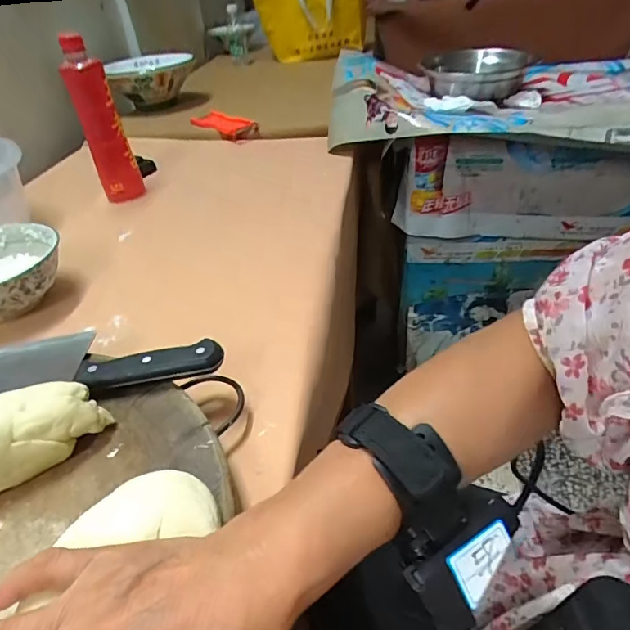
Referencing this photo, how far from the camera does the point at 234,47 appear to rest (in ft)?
5.502

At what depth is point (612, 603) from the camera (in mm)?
235

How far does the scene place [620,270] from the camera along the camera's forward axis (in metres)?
0.220

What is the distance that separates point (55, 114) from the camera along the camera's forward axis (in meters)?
0.851

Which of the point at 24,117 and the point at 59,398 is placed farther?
the point at 24,117

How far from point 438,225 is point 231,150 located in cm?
41.1

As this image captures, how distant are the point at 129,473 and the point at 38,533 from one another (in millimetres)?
56

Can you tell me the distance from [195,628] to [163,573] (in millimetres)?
29

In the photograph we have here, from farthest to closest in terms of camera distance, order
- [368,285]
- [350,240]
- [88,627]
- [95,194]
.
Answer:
[368,285] → [350,240] → [95,194] → [88,627]

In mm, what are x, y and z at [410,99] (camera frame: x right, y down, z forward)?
(168, -380, 805)

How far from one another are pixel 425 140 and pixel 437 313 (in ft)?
1.298

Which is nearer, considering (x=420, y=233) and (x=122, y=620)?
(x=122, y=620)

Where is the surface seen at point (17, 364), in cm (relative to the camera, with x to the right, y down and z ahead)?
(-24.6, 4.1, 38.1)

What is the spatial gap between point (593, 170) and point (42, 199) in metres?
0.905

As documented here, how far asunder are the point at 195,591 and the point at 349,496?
7.5 cm

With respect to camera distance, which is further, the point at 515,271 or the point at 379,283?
the point at 379,283

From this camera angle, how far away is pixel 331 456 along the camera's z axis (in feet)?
0.783

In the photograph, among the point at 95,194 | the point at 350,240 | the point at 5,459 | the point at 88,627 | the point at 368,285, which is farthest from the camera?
the point at 368,285

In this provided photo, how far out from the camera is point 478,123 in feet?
2.358

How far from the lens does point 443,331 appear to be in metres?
1.039

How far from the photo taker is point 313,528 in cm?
20.2

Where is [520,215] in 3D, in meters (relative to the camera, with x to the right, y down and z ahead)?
(0.378, -0.183, 0.843)

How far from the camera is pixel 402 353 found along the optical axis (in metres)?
1.095
